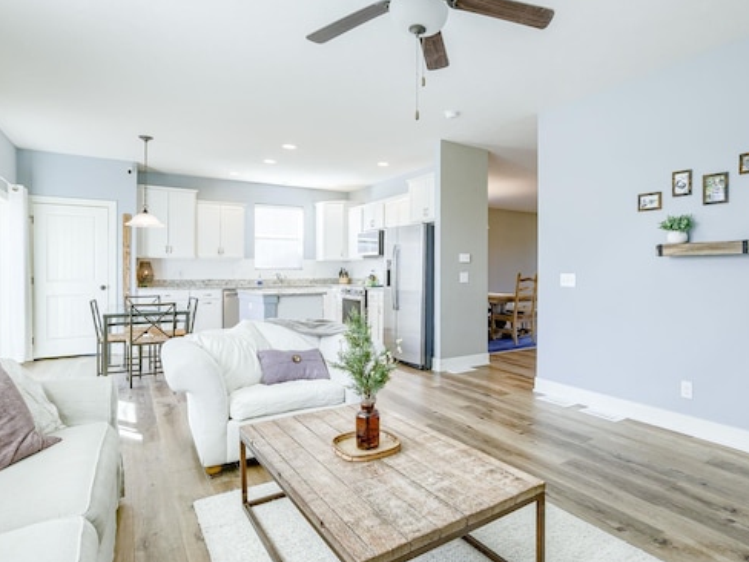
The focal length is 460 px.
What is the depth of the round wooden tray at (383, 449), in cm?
191.3
